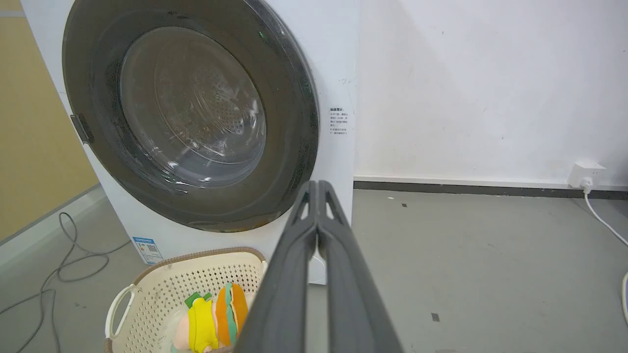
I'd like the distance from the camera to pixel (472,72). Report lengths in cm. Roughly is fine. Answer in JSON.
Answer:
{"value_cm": 77}
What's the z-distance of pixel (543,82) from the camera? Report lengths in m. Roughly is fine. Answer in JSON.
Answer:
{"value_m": 0.75}
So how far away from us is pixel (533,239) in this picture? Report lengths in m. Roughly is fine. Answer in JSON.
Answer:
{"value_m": 0.76}
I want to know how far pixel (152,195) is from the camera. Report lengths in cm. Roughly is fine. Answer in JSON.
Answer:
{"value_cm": 52}
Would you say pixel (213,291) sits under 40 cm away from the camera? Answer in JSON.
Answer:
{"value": false}
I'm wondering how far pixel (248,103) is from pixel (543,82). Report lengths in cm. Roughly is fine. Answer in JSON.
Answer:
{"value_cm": 95}
